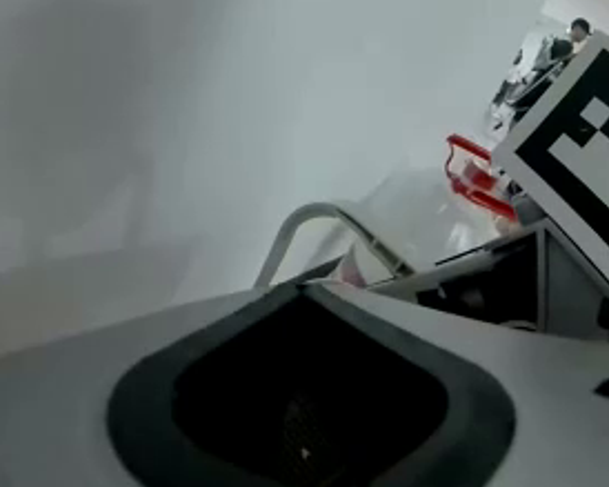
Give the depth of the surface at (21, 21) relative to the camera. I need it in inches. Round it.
5
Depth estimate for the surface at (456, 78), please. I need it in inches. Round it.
25
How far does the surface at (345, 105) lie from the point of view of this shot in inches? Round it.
17
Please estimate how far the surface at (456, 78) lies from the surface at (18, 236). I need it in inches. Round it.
30
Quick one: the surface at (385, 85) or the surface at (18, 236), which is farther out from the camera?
surface at (385, 85)
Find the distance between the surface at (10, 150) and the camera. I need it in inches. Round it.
8
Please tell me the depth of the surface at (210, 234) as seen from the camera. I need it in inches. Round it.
18
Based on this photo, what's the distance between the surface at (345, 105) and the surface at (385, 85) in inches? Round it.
4
